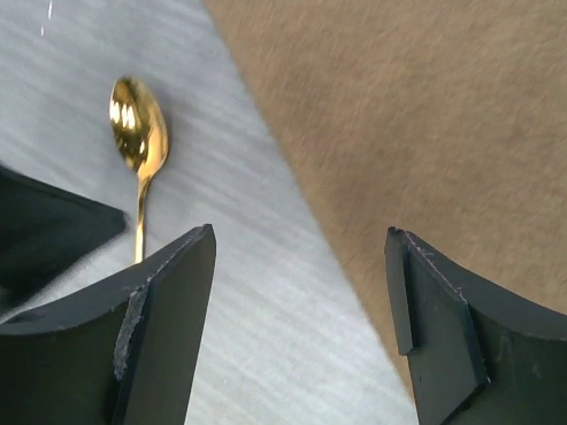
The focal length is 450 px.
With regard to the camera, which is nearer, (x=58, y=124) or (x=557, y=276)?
(x=557, y=276)

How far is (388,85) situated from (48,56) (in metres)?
0.26

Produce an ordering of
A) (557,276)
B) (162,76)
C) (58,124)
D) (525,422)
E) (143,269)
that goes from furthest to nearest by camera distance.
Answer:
(58,124), (162,76), (557,276), (143,269), (525,422)

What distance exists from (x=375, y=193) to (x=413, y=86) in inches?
2.56

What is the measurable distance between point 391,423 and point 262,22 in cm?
25.6

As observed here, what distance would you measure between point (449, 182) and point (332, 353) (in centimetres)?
12.3

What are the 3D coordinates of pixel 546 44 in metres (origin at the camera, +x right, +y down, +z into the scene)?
(0.140, -0.089, 0.225)

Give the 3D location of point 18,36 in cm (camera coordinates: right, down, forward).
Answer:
(-21.0, -14.0, 35.9)

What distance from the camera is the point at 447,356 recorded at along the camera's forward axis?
9.1cm

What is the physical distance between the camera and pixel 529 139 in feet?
0.76

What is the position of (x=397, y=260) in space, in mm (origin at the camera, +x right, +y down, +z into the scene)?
(36, 15, 140)

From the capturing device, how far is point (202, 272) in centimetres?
13.6

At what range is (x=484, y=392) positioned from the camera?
72mm

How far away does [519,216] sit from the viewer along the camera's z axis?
23.4 cm

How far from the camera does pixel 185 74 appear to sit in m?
0.31

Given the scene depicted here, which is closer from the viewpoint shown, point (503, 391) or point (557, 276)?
point (503, 391)

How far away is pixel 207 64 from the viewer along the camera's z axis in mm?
300

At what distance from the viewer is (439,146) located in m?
0.25

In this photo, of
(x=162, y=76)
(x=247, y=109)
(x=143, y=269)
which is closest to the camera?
(x=143, y=269)

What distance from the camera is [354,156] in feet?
0.86

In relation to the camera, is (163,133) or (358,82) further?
(163,133)

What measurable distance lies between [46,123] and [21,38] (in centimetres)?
7.5

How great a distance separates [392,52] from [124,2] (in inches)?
7.87
